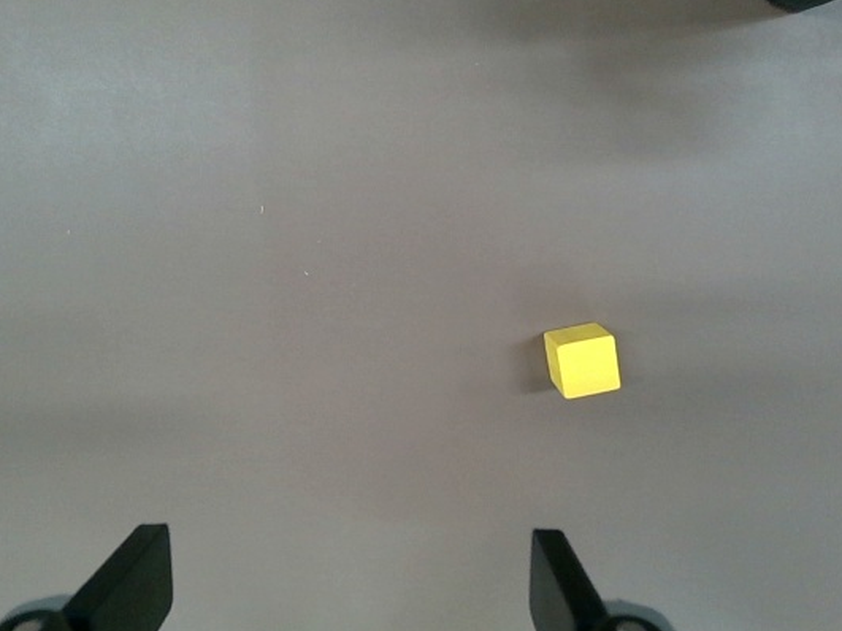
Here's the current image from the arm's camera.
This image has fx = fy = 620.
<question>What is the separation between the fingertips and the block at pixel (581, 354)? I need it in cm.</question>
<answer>roughly 39.1 centimeters</answer>
